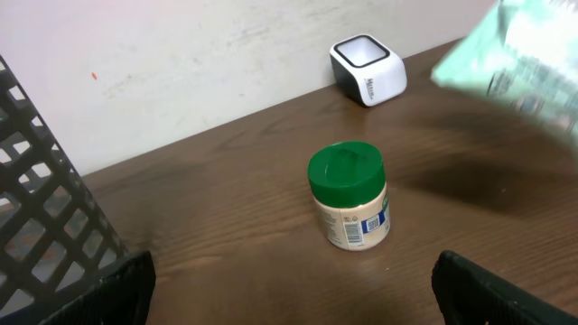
With respect to the gripper tips, the lateral displacement of the barcode at 354,235 is 5.7 centimeters right.
The approach depth from the fingertips to the jar at 346,172 is about 14.6 centimeters.
Along the gripper's pointing direction, the barcode at 354,235 lies ahead of the fingertips by 13.6 centimeters.
The horizontal offset in the image from the tool tip to the jar at 346,172 is 4.7 centimeters right.
